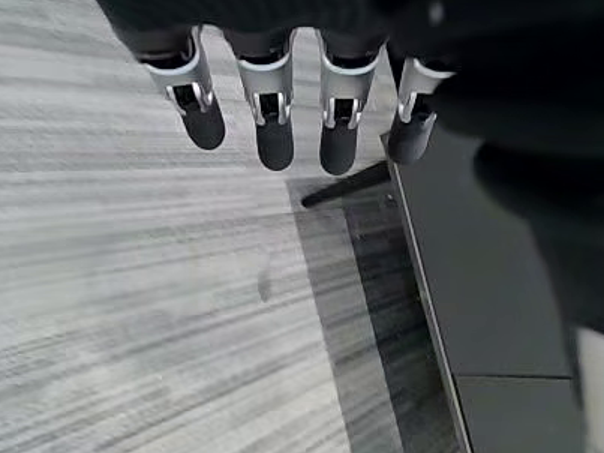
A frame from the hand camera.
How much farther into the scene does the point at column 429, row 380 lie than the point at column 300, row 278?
0.199 m.
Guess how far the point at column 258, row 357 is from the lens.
0.746 m.
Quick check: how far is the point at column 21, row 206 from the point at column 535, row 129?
0.636 m.
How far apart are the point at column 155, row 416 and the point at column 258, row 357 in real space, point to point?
0.177 m.
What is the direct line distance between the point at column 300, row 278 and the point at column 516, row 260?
0.361 m.
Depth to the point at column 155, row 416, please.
0.630 m.
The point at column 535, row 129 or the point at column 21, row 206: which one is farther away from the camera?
The point at column 21, row 206.
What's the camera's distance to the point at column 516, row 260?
0.611 m.
